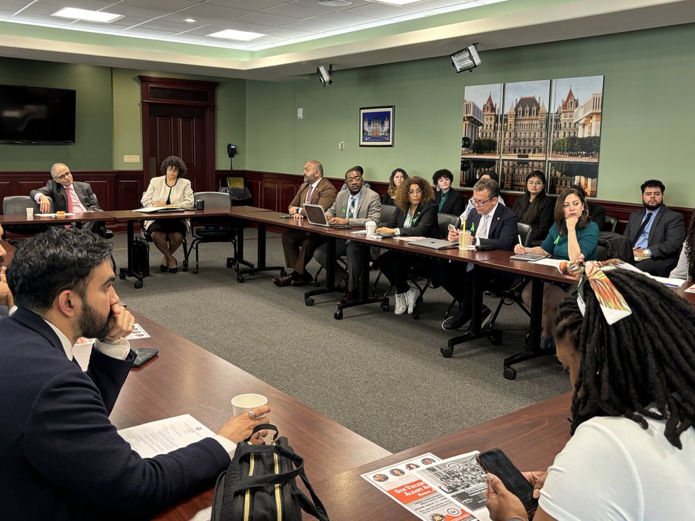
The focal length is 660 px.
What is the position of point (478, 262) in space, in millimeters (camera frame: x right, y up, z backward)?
(891, -12, -4477)

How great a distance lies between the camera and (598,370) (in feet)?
3.75

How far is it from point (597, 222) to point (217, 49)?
6.18 m

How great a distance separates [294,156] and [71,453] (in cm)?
964

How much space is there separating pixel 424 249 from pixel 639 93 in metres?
3.00

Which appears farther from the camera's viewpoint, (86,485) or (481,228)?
(481,228)

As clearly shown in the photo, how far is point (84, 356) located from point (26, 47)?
285 inches

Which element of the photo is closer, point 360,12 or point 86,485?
point 86,485

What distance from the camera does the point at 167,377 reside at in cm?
215

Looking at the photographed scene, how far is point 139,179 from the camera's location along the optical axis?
34.3 ft

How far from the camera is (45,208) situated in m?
6.48

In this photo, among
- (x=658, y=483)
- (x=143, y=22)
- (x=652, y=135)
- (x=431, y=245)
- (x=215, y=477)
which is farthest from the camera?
(x=143, y=22)

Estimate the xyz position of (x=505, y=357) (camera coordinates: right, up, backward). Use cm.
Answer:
(113, -69, -468)

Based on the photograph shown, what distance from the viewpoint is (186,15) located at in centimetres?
751

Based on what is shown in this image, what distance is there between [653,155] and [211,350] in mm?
4482

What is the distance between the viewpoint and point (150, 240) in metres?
7.40

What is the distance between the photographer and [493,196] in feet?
17.2

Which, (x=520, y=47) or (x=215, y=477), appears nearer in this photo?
(x=215, y=477)

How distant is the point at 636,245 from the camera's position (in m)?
5.99

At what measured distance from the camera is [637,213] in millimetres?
6045

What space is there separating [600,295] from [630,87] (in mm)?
5963

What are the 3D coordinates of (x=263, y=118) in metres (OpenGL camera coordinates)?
(-1.44, 2.42, -11.19)

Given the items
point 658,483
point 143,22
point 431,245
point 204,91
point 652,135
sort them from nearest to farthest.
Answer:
point 658,483 → point 431,245 → point 652,135 → point 143,22 → point 204,91
